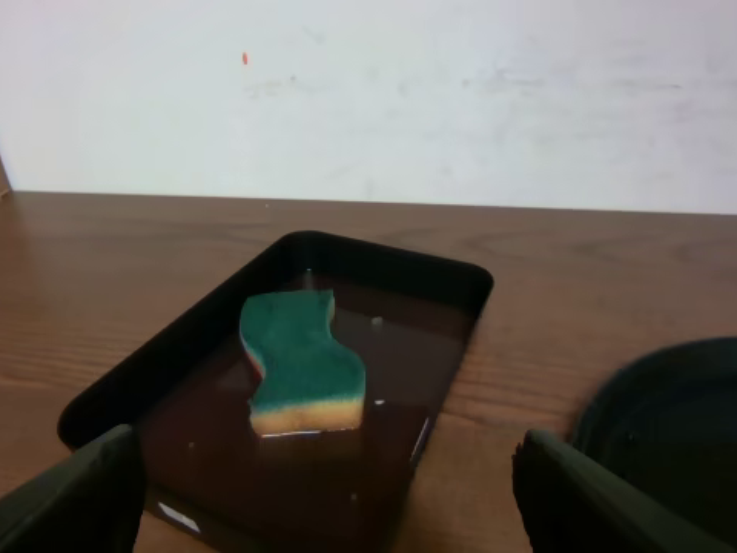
sensor-to-spot at (201, 406) distance (mm):
315
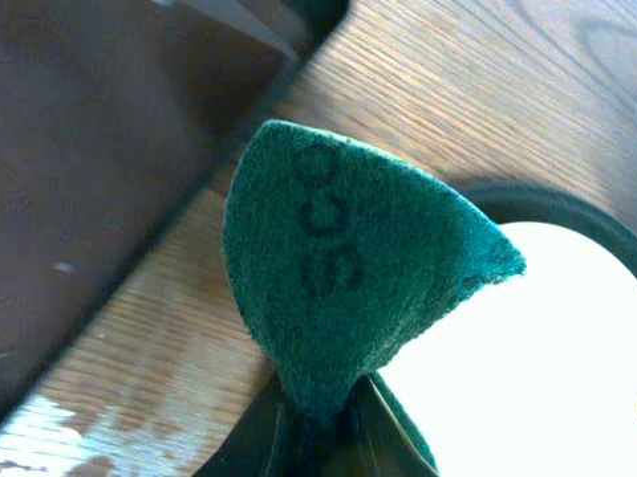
sensor-to-spot at (430, 420) distance (mm):
236
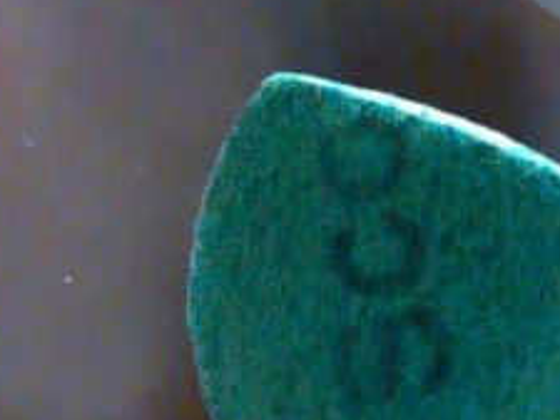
sensor-to-spot at (46, 165) distance (mm):
202
